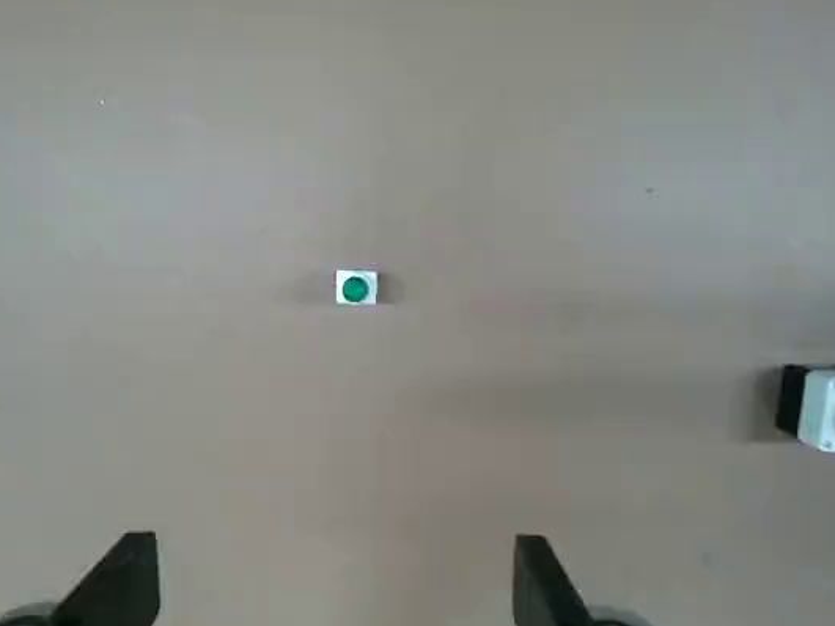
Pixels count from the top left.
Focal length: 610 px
How far must the jaws travel forward to reach the level of the green button switch at pixel x=356, y=288 (centimetres)? Format: JSON

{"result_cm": 40.9}

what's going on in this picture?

a robot gripper's two dark fingers face a plain beige-grey surface with a small white block bearing a green circle, and a black and white object sits at the right edge.

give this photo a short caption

gripper view of a nearly empty surface

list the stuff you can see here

small white block with green circle, black and white object, two dark gripper fingers, plain surface

